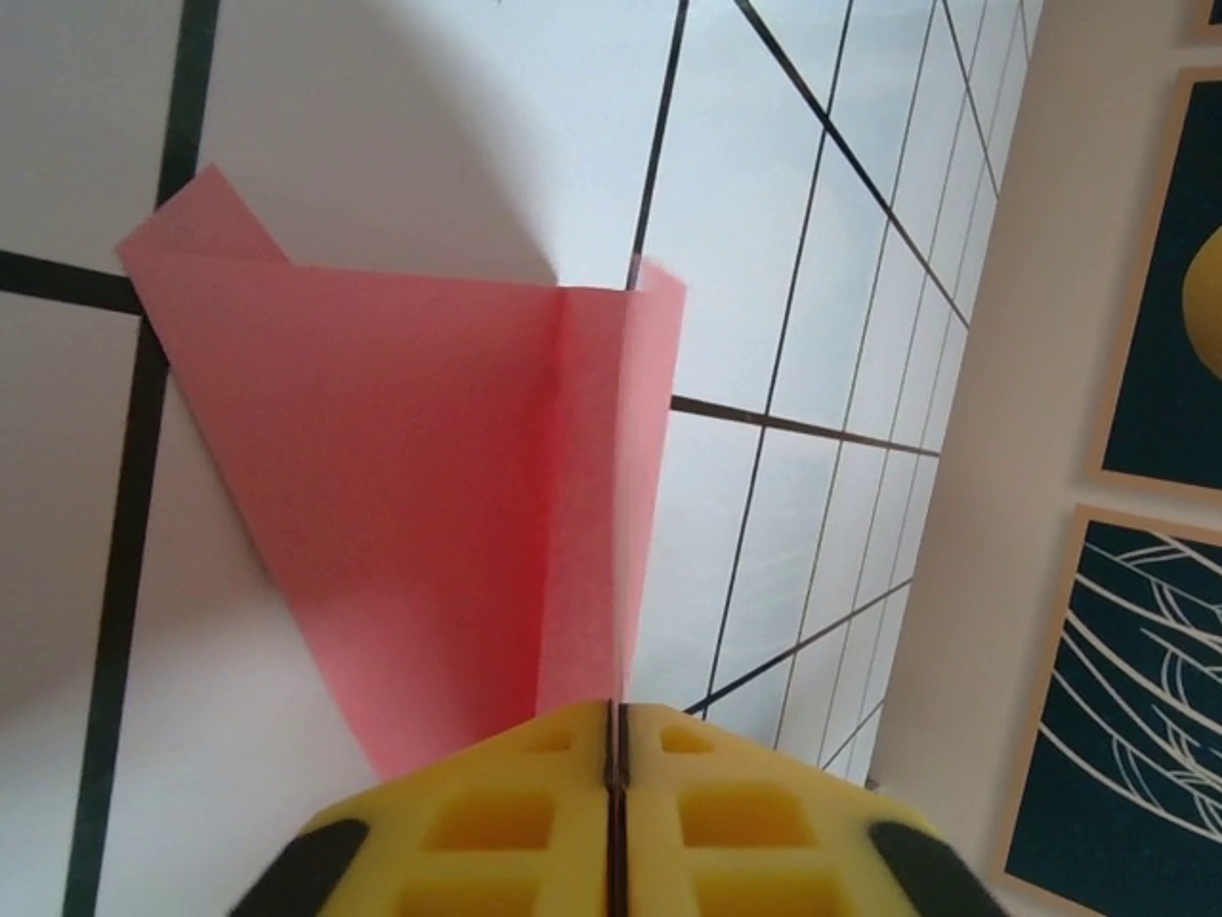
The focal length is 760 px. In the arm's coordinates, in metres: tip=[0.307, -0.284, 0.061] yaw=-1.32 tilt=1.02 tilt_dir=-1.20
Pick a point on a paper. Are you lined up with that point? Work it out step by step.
Paper: pixel (421, 499)
Going straight down, the gripper lands at: (352, 624)
Error right in the image ≈ 0.015 m
Error up in the image ≈ 0.016 m
Image right, in the arm's axes = (cos(yaw), sin(yaw)) = (cos(-1.32), sin(-1.32)) = (0.248, -0.969)
Image up, in the arm's axes = (-sin(yaw), cos(yaw)) = (0.969, 0.248)
Move = error right × image right + error up × image up = 0.015 × (0.248, -0.969) + 0.016 × (0.969, 0.248) = (0.019, -0.011) m
Goal = tip + move = (0.307, -0.284) + (0.019, -0.011) = (0.326, -0.295) m
Distance to move = √(0.019² + (-0.011)²) = 0.022 m
Lined up (within 0.02 m)? 0.022 ≥ 0.02, so no
